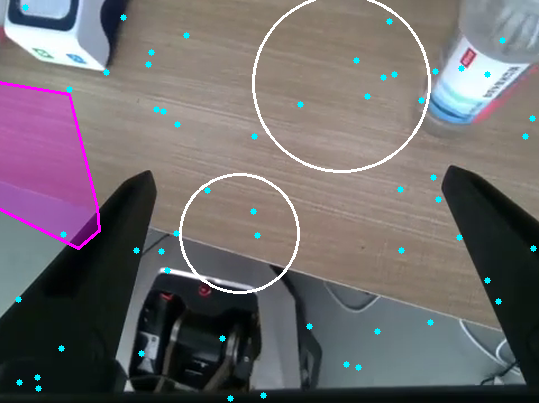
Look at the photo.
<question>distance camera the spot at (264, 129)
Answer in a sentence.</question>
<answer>It's about 0.368 metres away.</answer>
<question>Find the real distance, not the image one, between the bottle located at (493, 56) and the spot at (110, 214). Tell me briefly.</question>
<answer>Close to 0.204 metres.</answer>
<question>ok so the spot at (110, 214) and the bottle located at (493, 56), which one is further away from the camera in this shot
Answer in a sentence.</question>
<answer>That's the bottle located at (493, 56).</answer>
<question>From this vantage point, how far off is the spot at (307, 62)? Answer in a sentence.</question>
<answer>It's about 0.367 metres away.</answer>
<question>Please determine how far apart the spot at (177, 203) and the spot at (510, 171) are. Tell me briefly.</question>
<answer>Around 0.314 metres, point to point.</answer>
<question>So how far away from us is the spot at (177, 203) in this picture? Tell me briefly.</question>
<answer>Somewhere near 0.377 metres.</answer>
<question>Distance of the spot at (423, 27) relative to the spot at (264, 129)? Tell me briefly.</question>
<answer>Approximately 0.180 metres.</answer>
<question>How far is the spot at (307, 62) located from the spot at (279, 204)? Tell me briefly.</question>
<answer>Around 0.146 metres, point to point.</answer>
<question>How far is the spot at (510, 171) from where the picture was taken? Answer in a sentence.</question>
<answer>The spot at (510, 171) sits about 0.325 metres away.</answer>
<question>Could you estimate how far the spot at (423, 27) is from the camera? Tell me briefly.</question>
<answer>About 0.350 metres from the camera.</answer>
